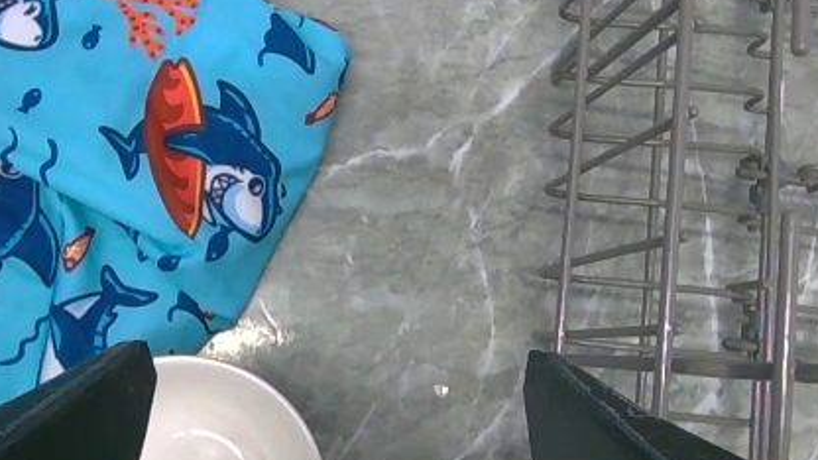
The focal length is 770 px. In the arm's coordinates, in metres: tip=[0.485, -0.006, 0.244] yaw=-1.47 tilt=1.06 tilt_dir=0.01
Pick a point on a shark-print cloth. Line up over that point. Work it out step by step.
Shark-print cloth: pixel (36, 130)
Going straight down, the gripper lands at: (282, 388)
Offset right in the image ≈ -0.106 m
Offset up in the image ≈ 0.102 m
Image right, in the arm's axes = (cos(yaw), sin(yaw)) = (cos(-1.47), sin(-1.47)) = (0.101, -0.995)
Image up, in the arm's axes = (-sin(yaw), cos(yaw)) = (0.995, 0.101)
Move = offset right × image right + offset up × image up = -0.106 × (0.101, -0.995) + 0.102 × (0.995, 0.101) = (0.091, 0.116) m
Target = tip + move = (0.485, -0.006) + (0.091, 0.116) = (0.576, 0.110) m
Length of the move = √(0.091² + 0.116²) = 0.147 m
Lined up before the move (within 0.02 m)? 0.147 ≥ 0.02, so no
